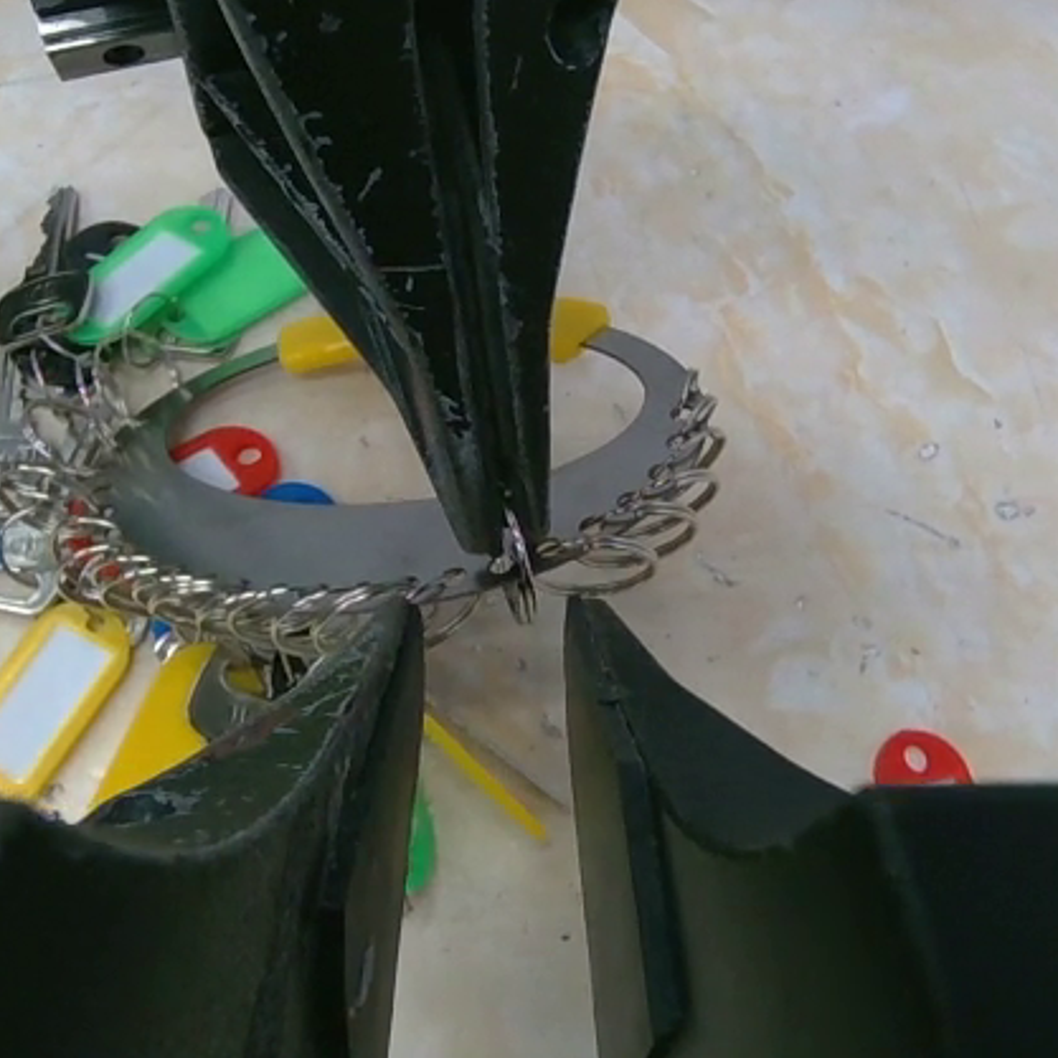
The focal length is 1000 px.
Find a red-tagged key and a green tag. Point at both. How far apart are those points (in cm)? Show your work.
Red-tagged key: at (234, 460), depth ≈ 22.8 cm
Green tag: at (161, 262), depth ≈ 24.0 cm
Difference in the image plane ≈ 5.3 cm
Depth difference = 24.0 - 22.8 = 1.2 cm
Total distance = √(difference in the image plane² + depth difference²) = √(5.3² + 1.2²) = 5.4 cm
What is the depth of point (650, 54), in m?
0.302
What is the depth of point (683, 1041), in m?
0.067
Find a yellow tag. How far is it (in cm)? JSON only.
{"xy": [64, 668], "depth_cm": 20.6}
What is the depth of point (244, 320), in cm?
24.2
